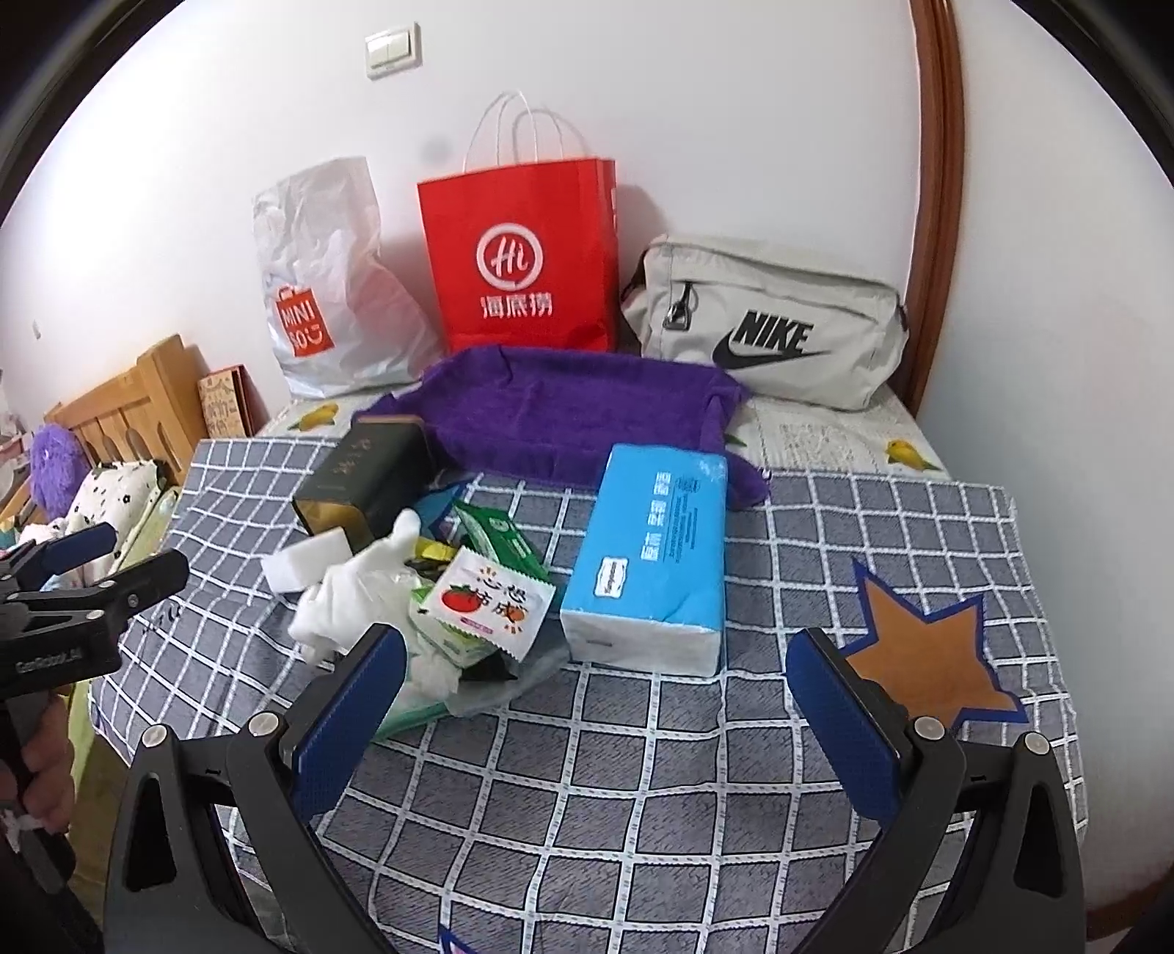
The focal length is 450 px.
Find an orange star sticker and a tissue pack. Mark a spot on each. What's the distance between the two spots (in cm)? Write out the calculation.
Orange star sticker: at (925, 661), depth ≈ 23.8 cm
Tissue pack: at (654, 558), depth ≈ 25.4 cm
Gap across the image ≈ 21.2 cm
Depth gap = 25.4 - 23.8 = 1.6 cm
Straight-line distance = sqrt(gap across the image^2 + depth gap^2) = sqrt(21.2^2 + 1.6^2) = 21.3 cm
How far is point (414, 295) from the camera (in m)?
0.626
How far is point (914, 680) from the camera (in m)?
0.229
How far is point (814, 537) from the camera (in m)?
0.331
